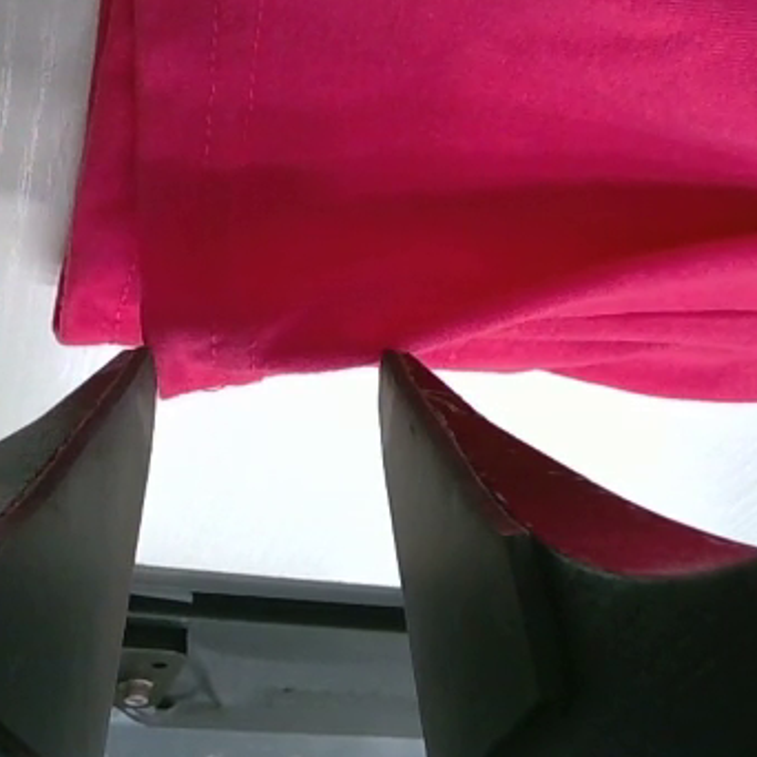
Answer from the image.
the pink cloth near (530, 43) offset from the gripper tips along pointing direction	1.2 inches.
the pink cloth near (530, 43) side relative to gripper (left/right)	Right.
